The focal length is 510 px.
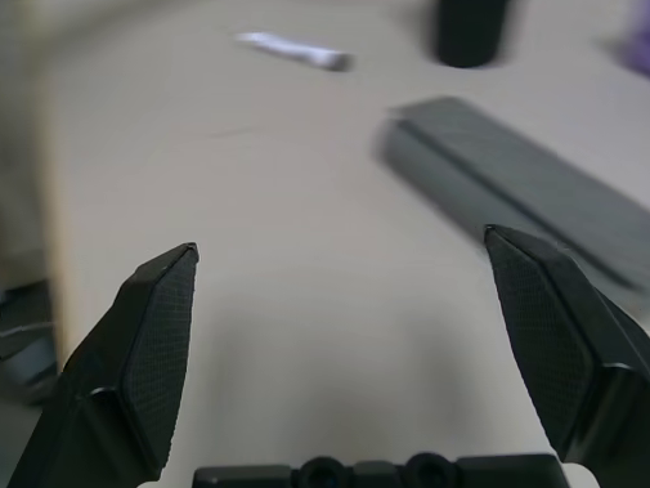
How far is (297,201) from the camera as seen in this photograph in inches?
11.00

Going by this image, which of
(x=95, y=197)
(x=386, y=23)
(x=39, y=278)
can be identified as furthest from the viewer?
(x=39, y=278)

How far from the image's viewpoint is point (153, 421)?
90mm

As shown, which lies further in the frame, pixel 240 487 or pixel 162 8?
pixel 162 8

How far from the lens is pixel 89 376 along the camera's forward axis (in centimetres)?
8.1

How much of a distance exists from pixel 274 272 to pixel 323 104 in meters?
0.167

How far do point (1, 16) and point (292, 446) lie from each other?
40.11 inches

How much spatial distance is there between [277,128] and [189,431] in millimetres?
217

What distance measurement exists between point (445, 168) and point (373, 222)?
4.5 centimetres

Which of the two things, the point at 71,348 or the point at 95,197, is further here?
the point at 95,197

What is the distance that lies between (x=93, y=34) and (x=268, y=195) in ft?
1.122

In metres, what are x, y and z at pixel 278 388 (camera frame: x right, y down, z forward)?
(-0.018, 0.055, 0.193)

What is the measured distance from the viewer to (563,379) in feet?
0.299

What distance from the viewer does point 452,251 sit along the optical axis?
0.800ft

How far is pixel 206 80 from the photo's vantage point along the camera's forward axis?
402mm

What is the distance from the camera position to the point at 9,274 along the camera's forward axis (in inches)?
44.51

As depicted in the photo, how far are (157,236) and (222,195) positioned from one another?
4.5cm

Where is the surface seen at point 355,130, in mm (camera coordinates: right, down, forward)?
(20, -75, 332)

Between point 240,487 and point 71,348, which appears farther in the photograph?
point 71,348

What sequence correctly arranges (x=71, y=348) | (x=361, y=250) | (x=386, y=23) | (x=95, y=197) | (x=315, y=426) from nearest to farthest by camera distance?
(x=315, y=426) → (x=71, y=348) → (x=361, y=250) → (x=95, y=197) → (x=386, y=23)

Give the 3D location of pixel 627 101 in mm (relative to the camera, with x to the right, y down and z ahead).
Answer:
(202, -96, 339)

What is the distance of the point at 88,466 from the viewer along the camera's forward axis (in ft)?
0.251

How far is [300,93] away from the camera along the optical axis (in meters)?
0.376
